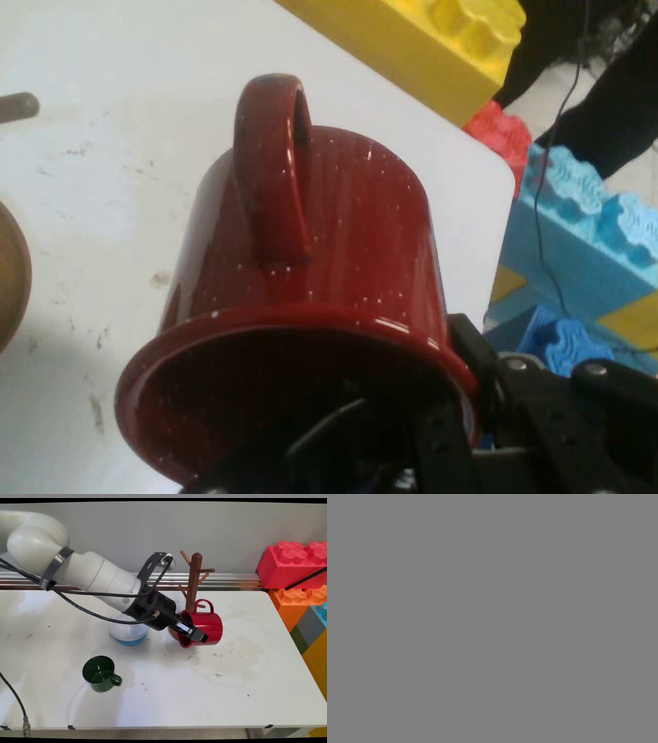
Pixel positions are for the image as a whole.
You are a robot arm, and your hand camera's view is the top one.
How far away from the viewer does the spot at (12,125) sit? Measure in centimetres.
40.1 centimeters
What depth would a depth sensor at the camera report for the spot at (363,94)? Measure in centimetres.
56.2 centimeters
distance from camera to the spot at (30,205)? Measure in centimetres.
38.2 centimeters
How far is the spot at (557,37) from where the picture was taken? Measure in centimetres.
85.1 centimeters
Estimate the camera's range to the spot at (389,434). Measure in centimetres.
13.0 centimeters
